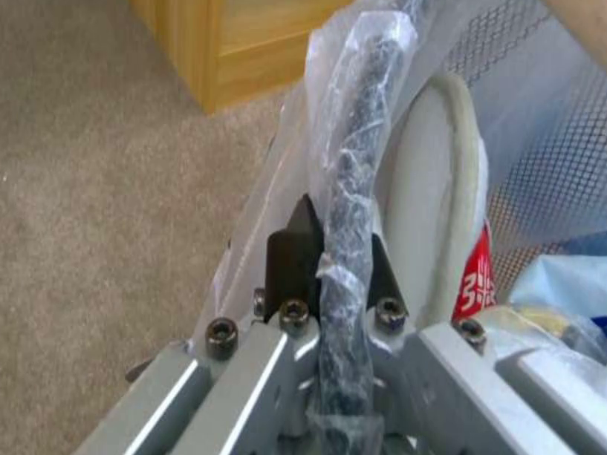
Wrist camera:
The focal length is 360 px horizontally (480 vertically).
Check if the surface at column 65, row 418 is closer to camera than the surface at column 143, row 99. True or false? True
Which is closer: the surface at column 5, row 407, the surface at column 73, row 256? surface at column 5, row 407
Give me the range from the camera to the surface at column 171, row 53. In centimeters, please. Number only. 65.2
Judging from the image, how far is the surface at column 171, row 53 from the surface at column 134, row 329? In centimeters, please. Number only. 41.2
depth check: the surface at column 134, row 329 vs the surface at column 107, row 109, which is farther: surface at column 107, row 109
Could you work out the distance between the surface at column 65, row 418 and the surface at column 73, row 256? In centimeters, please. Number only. 15.3
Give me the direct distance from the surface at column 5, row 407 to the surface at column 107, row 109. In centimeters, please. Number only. 36.1
